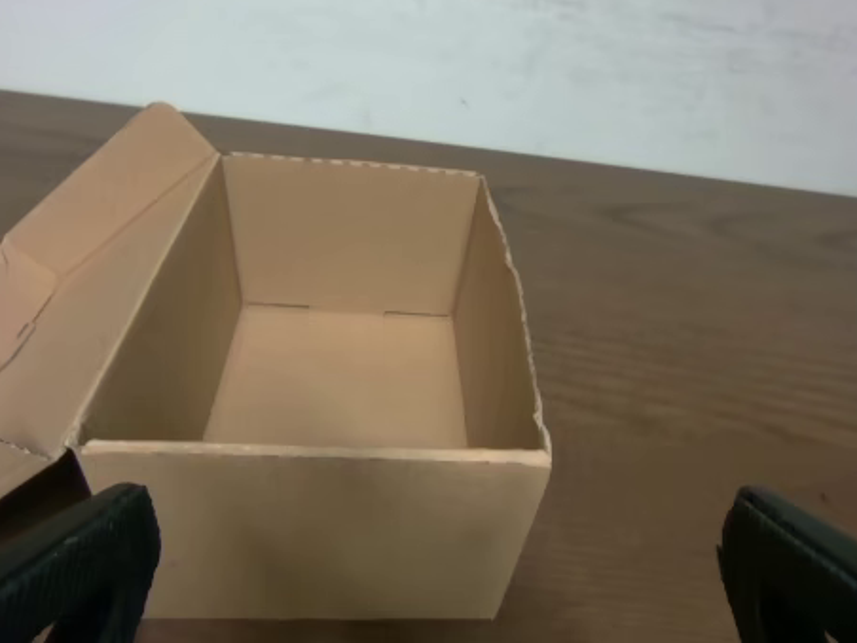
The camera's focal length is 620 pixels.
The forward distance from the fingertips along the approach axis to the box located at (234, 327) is 23.7 cm.
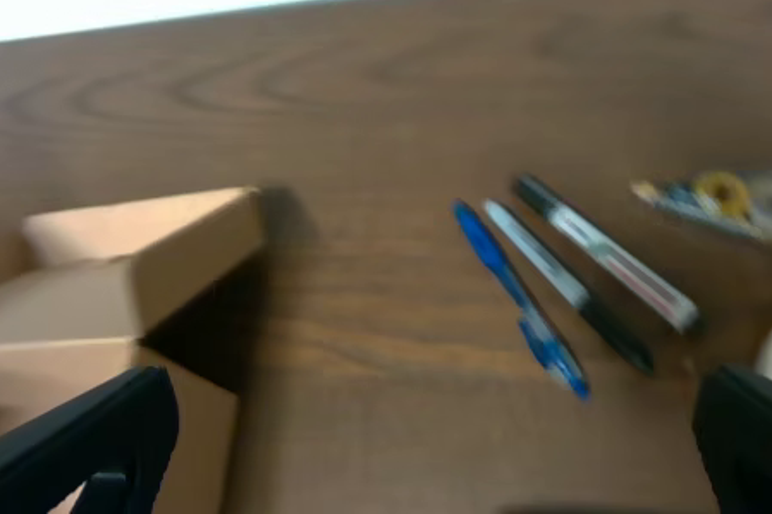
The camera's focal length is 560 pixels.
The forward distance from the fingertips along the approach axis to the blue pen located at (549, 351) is 16.9 cm.
